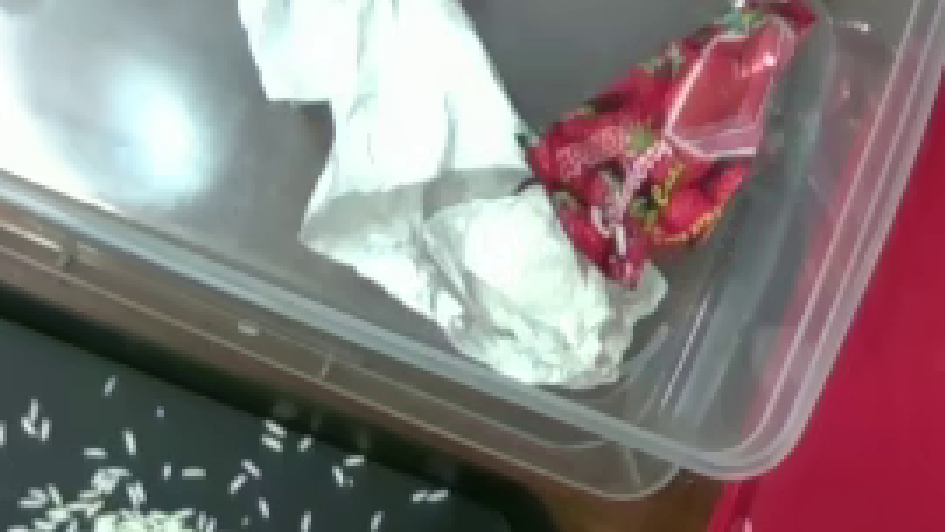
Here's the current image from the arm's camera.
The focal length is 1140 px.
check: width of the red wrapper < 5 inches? Yes.
